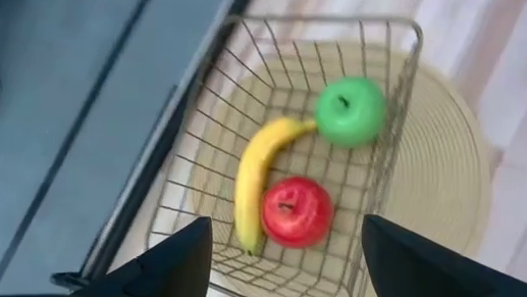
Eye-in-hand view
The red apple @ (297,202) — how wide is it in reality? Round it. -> Roughly 0.08 m.
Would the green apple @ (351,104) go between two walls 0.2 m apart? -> Yes.
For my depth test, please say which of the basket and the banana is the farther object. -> The basket sits farther back.
